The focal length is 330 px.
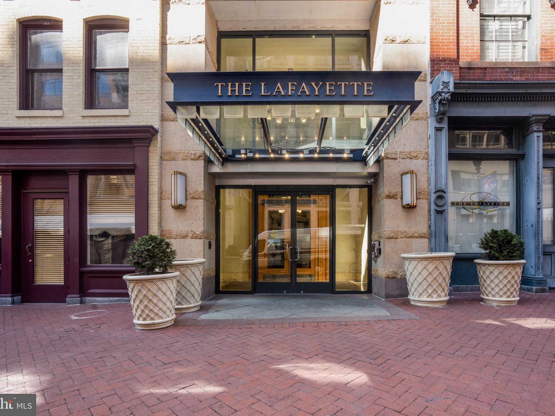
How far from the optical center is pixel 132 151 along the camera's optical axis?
825 centimetres

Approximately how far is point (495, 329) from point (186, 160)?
726 centimetres

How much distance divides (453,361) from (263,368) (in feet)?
7.98

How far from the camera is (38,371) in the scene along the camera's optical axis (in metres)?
4.24

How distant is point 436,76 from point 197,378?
8.03 metres

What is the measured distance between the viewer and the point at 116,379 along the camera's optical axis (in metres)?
3.96

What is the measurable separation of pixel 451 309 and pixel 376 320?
1.90m

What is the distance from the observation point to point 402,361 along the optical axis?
4281 millimetres

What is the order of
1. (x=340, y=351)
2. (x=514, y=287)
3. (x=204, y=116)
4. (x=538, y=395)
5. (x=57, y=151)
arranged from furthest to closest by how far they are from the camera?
(x=57, y=151) > (x=514, y=287) > (x=204, y=116) > (x=340, y=351) > (x=538, y=395)

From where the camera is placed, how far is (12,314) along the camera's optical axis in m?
7.25

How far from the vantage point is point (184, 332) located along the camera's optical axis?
5720 mm

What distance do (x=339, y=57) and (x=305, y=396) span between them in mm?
8862

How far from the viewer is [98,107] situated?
8.53 meters

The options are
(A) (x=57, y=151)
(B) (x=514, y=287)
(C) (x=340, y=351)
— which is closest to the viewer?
(C) (x=340, y=351)

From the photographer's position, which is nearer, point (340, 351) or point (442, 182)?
point (340, 351)

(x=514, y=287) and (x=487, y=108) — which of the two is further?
(x=487, y=108)

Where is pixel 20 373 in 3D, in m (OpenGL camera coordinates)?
(-3.19, -2.05, -4.19)

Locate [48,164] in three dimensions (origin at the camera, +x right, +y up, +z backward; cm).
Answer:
(-552, 105, -813)

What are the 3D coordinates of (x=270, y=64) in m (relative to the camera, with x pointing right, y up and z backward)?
(-0.21, 4.14, -9.64)

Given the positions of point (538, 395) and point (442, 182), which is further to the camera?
point (442, 182)

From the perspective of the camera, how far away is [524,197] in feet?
28.1

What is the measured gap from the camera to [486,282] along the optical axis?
283 inches

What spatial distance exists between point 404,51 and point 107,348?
8.77 m
